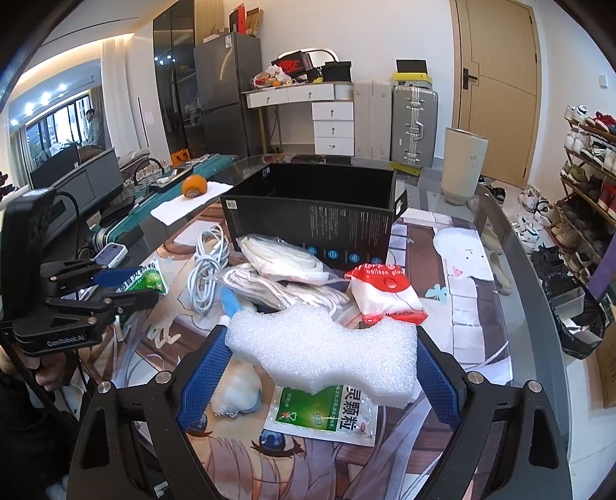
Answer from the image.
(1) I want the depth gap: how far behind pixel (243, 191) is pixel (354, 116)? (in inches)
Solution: approximately 51.2 in
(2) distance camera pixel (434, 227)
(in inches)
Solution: approximately 11.8 in
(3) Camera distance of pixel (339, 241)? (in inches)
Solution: approximately 8.6 in
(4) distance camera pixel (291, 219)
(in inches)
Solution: approximately 8.6 in
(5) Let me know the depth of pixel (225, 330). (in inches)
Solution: approximately 4.2 in
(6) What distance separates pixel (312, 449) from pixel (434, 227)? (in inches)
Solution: approximately 11.9 in
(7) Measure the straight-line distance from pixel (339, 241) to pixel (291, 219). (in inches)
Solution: approximately 2.0 in
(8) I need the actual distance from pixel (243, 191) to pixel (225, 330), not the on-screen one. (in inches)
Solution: approximately 8.0 in
